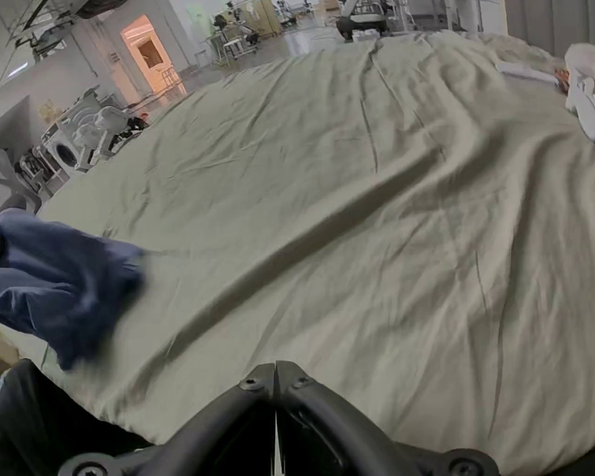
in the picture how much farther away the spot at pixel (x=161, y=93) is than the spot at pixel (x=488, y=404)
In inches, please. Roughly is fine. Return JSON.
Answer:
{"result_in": 203}
